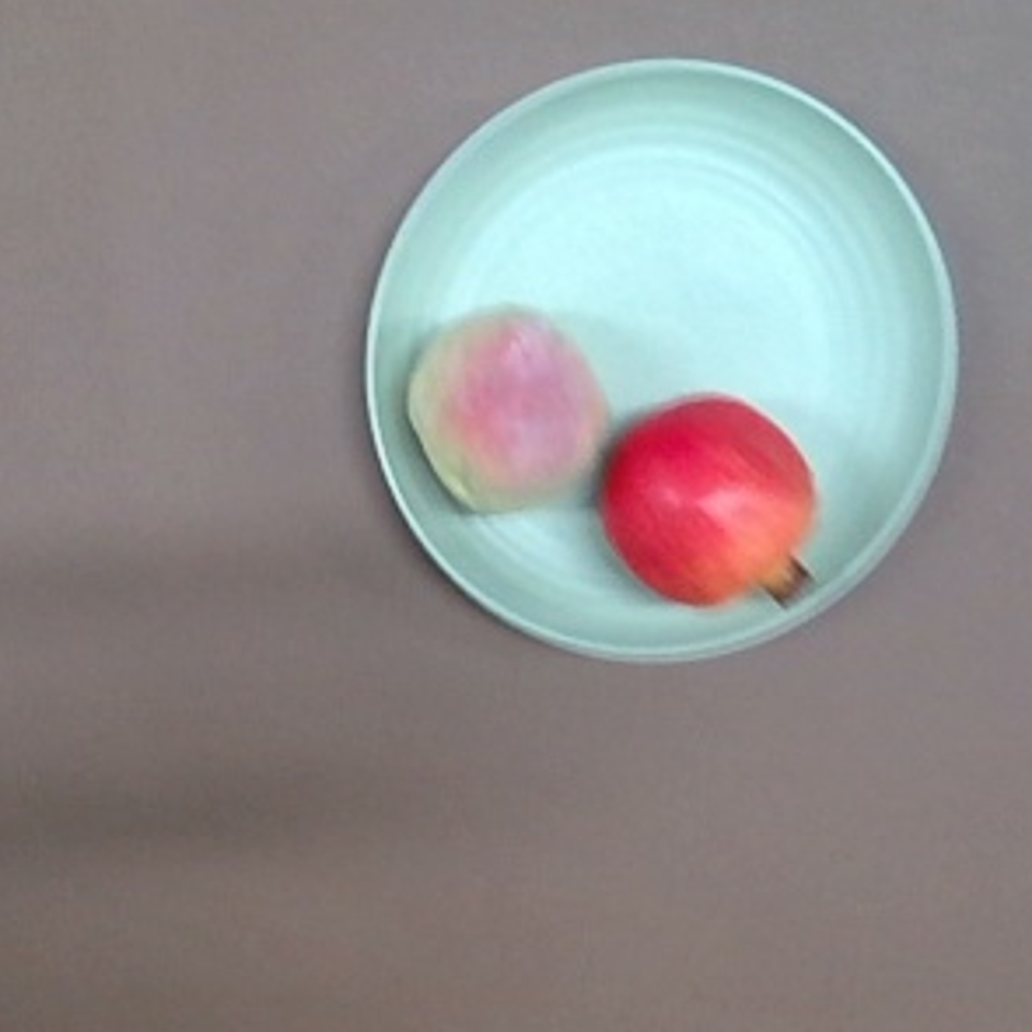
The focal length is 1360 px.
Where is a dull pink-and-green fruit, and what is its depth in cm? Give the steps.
Position in the image: (505, 404)
Opposite edges: (465, 323), (552, 498)
Size in pixels = sqrt((552 - 465)^2 + (498 - 323)^2) = 195 px
Real size: about 7.1 cm
Distance = focal length * real size / size in pixels = 1360 * 7.1 / 195 = 49.5 cm
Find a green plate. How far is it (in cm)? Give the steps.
Position in the image: (715, 232)
Opposite edges: (662, 61), (662, 659)
Size in pixels = 659 - 61 = 598 px
Real size: about 22.9 cm
Distance = focal length * real size / size in pixels = 1360 * 22.9 / 598 = 52.1 cm
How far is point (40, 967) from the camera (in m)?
0.611
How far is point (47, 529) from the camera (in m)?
0.567
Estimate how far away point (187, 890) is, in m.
0.600
